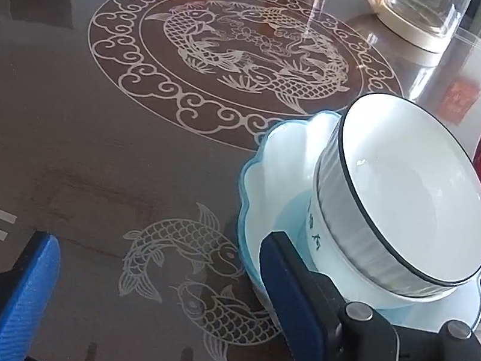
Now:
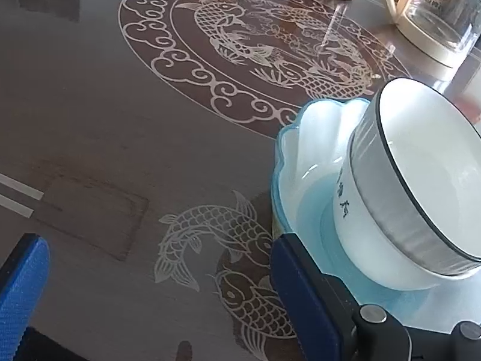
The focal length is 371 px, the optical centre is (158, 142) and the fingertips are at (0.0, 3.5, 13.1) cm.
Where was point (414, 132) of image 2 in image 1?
[387, 144]
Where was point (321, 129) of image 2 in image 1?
[286, 153]
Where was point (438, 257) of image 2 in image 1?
[407, 282]
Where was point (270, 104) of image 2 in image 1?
[238, 112]
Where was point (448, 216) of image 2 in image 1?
[420, 232]
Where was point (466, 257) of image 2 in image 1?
[435, 282]
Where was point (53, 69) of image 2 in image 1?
[26, 95]
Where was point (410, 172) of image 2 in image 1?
[379, 193]
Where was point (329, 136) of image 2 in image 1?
[297, 156]
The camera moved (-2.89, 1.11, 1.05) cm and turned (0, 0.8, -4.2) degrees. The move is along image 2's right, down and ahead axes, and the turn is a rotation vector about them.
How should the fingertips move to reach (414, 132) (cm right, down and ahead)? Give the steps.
Same point in image 1: (387, 144)
Lens distortion: too large to triangulate
Depth ~ 18.2 cm
Right of the camera ~ 15.2 cm
Down from the camera ~ -0.6 cm
From the fingertips = (right, down, depth) - fingertips = (15.2, -0.6, 18.2) - (0.0, 3.5, 13.1) = (15.2, -4.1, 5.1) cm
Between the fingers? no
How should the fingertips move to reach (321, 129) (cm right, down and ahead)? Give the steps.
Same point in image 1: (286, 153)
Lens distortion: too large to triangulate
Depth ~ 20.0 cm
Right of the camera ~ 9.4 cm
Down from the camera ~ -0.7 cm
From the fingertips = (right, down, depth) - fingertips = (9.4, -0.7, 20.0) - (0.0, 3.5, 13.1) = (9.4, -4.2, 6.9) cm
Between the fingers? no
